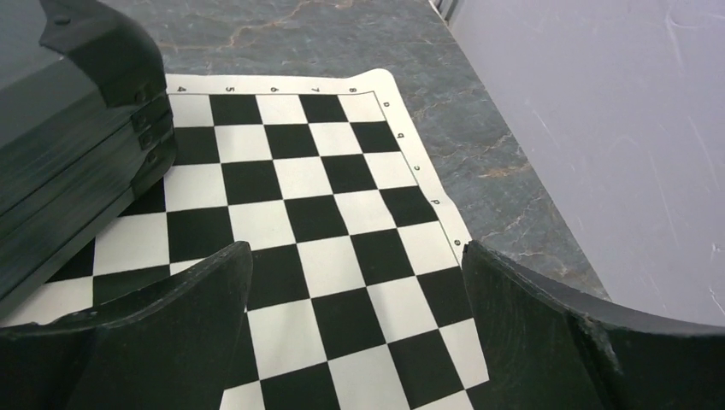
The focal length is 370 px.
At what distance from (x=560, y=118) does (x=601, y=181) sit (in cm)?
8.0

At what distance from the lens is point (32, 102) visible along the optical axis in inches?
5.48

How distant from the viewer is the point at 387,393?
7.97 inches

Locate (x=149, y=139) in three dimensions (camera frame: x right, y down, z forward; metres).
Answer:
(-0.117, -0.037, 0.203)

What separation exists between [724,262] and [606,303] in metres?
0.26

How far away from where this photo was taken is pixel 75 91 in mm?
151

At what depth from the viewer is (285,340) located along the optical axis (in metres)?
0.20

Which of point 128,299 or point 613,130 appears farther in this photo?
point 613,130

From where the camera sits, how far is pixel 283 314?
211 millimetres

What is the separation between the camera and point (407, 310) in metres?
0.23

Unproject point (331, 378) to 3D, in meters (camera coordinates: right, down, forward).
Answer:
(-0.016, 0.093, 0.199)

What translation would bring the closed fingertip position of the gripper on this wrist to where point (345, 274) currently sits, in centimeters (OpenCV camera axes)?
(-0.8, 2.7, 8.7)

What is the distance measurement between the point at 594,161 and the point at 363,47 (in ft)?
0.85

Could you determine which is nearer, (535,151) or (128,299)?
(128,299)

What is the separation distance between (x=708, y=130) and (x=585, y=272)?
13.2 centimetres

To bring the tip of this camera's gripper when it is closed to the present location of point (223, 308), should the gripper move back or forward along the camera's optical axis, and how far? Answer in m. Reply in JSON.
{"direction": "back", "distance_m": 0.033}

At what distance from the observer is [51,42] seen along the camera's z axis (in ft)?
0.49

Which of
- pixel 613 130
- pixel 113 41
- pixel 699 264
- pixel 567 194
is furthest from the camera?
pixel 567 194

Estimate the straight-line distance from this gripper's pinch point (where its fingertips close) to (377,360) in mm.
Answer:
95

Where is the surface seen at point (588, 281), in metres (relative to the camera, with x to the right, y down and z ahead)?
(0.183, 0.060, 0.295)

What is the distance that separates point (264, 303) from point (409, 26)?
0.39 metres

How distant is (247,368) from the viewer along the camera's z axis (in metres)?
0.19

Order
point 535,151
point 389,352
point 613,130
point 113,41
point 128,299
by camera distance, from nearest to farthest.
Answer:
point 128,299 → point 113,41 → point 389,352 → point 613,130 → point 535,151

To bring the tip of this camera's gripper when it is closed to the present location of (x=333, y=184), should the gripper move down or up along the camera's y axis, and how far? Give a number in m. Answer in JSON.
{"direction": "up", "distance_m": 0.033}

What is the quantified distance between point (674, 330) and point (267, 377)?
0.18 meters

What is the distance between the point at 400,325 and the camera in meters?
0.23

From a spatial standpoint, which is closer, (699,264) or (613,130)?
(699,264)
